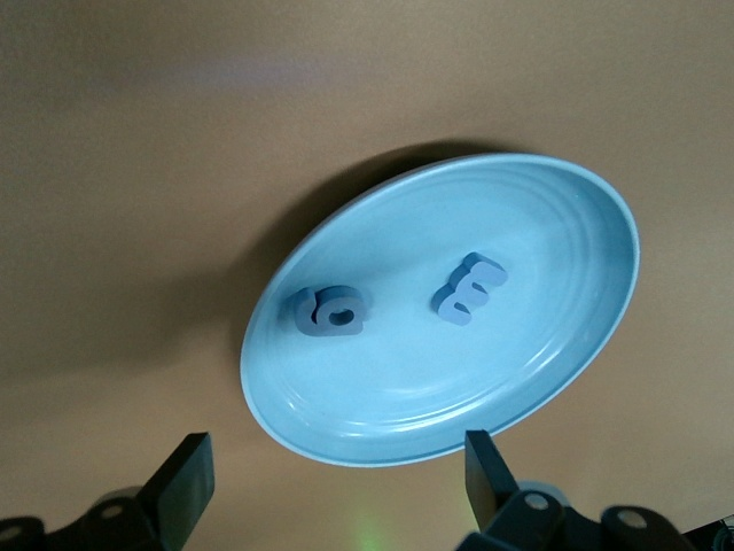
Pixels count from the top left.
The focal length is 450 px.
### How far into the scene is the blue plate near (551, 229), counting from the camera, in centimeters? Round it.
21

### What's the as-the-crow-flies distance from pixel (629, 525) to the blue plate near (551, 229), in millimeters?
141

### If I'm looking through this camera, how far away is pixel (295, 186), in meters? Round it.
0.17

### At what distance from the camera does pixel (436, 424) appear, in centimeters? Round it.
27

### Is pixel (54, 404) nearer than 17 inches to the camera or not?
yep

